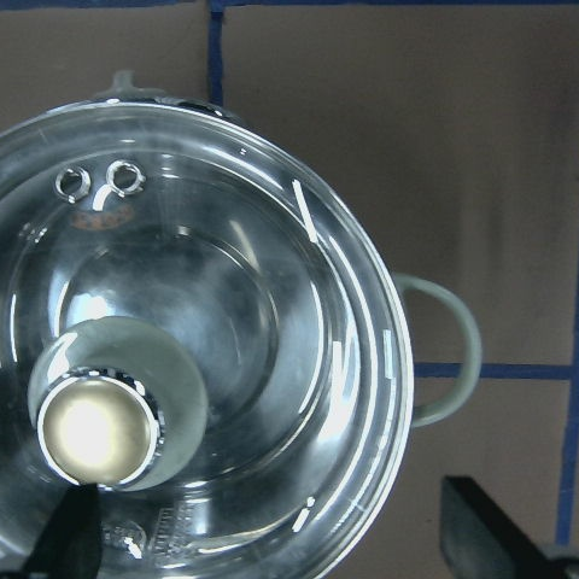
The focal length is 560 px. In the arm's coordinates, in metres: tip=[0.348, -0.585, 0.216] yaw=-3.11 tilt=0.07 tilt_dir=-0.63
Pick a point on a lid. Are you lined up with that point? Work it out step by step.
Lid: at (151, 214)
Where the gripper would land: (262, 366)
Offset right in the image: about -0.062 m
Offset up in the image: about 0.092 m
Image right, in the arm's axes = (cos(yaw), sin(yaw)) = (cos(-3.11), sin(-3.11)) = (-1.000, -0.032)
Image up, in the arm's axes = (-sin(yaw), cos(yaw)) = (0.032, -1.000)
Move = offset right * image right + offset up * image up = -0.062 * (-1.000, -0.032) + 0.092 * (0.032, -1.000) = (0.065, -0.090) m
Target = tip + move = (0.348, -0.585) + (0.065, -0.090) = (0.413, -0.675) m
Distance to move = sqrt(0.065^2 + (-0.090)^2) = 0.111 m
Lined up (within 0.02 m)? 0.111 >= 0.02, so no
